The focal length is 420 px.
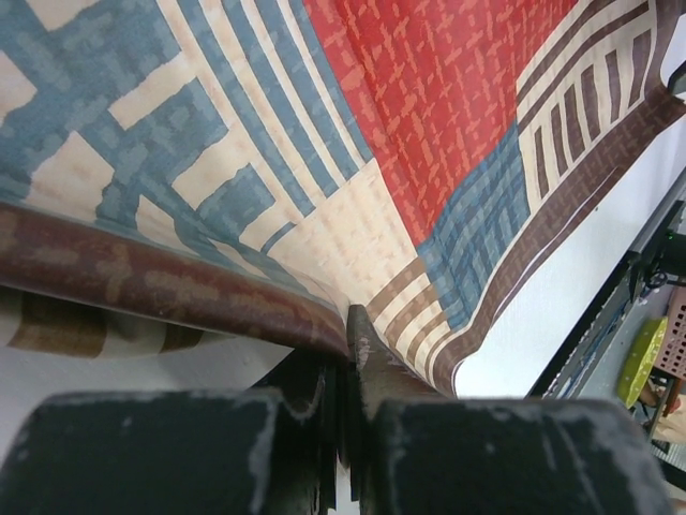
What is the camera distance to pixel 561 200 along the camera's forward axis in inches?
12.46

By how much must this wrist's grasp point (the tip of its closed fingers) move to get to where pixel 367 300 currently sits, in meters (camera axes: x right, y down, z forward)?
(0.010, 0.001, 0.042)

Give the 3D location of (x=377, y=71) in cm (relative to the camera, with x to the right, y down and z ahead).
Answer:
(1.0, -6.8, 15.3)

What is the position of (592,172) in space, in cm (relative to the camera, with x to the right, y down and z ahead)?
(19.9, -6.9, 34.1)

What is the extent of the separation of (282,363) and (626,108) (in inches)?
15.01

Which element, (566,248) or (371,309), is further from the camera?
(566,248)

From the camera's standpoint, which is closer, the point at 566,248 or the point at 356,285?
the point at 356,285

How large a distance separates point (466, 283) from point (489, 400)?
0.23m

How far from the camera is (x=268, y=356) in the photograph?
15.9cm

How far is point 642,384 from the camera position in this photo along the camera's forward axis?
0.84 metres

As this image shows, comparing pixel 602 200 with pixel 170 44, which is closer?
pixel 170 44

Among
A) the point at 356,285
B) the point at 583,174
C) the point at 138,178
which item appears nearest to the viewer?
the point at 138,178

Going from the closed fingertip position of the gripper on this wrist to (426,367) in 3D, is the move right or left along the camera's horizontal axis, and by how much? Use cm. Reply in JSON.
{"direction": "right", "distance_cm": 4.7}

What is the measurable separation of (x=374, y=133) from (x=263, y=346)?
3.60 inches

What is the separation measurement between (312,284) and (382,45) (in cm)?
9.1

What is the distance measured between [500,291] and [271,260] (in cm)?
19.7

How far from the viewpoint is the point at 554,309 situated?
400mm

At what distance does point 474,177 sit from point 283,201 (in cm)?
12.2

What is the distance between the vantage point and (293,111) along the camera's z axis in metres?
0.13

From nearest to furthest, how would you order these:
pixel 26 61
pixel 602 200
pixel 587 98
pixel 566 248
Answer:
pixel 26 61
pixel 587 98
pixel 566 248
pixel 602 200

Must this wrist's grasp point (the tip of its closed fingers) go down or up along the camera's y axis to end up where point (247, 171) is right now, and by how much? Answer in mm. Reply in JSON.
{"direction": "up", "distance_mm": 46}

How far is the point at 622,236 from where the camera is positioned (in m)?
0.49

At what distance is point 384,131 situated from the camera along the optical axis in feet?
0.54

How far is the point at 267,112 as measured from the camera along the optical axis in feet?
0.42

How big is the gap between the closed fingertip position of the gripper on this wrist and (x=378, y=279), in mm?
47

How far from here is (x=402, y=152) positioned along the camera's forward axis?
17.6 centimetres

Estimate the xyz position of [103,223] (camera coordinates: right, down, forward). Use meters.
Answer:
(-0.063, -0.008, 0.106)
